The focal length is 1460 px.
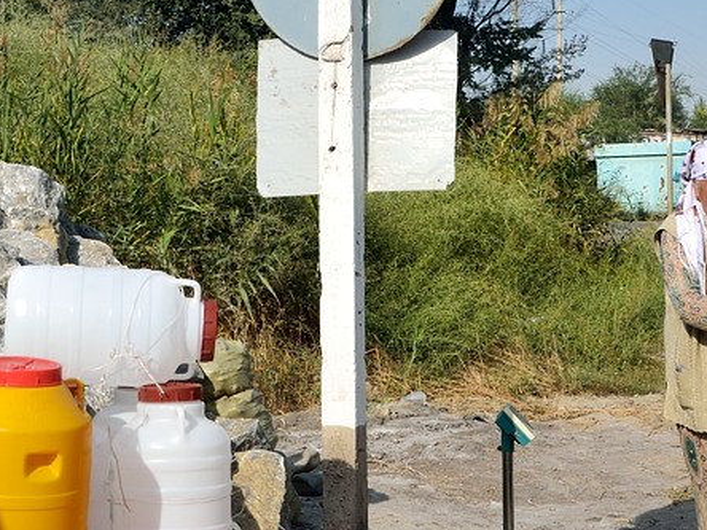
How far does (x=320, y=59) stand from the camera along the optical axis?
16.5ft

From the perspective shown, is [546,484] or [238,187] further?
[238,187]

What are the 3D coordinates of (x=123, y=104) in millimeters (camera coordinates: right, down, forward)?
(-1817, -1275, 11714)

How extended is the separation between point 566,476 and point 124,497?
5623 millimetres

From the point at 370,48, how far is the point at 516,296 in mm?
8776

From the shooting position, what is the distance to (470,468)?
381 inches

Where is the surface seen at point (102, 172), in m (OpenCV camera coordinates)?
(-1.84, -0.68, 10.90)

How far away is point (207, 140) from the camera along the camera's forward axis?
12.1 m

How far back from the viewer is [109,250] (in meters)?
8.27

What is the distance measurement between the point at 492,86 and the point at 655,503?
54.4 ft

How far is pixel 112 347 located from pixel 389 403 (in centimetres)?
729

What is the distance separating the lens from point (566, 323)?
43.2ft

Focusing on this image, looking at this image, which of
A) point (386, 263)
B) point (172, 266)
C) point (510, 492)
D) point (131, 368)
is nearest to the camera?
point (131, 368)

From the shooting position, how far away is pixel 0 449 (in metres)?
3.93

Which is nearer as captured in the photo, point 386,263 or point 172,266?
point 172,266

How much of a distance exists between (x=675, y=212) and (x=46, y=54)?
292 inches

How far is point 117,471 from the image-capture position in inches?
170

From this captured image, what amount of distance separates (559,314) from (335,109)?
8.65 metres

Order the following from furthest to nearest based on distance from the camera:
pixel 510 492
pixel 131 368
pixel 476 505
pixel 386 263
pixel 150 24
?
pixel 150 24 → pixel 386 263 → pixel 476 505 → pixel 510 492 → pixel 131 368

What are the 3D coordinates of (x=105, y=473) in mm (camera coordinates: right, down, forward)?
(-719, 608, 4305)

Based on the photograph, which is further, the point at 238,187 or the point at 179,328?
the point at 238,187

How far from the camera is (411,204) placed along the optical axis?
1411 cm

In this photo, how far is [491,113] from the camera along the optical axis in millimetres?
18475
